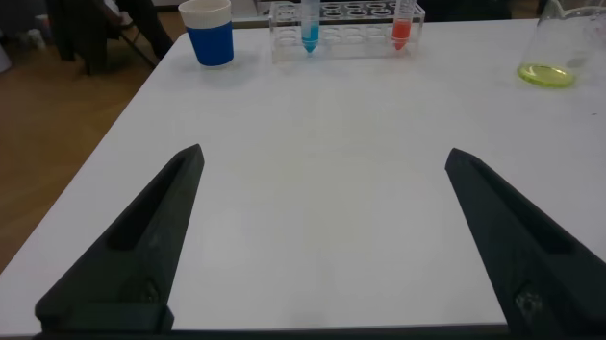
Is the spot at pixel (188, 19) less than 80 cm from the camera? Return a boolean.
true
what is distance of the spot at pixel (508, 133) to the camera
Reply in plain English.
From the viewpoint of this photo, the spot at pixel (508, 133) is 36.5 cm away.
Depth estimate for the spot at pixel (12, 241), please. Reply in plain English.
Looking through the camera, the spot at pixel (12, 241) is about 112.5 cm away.
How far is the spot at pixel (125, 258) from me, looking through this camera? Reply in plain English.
The spot at pixel (125, 258) lies at roughly 7.7 cm from the camera.
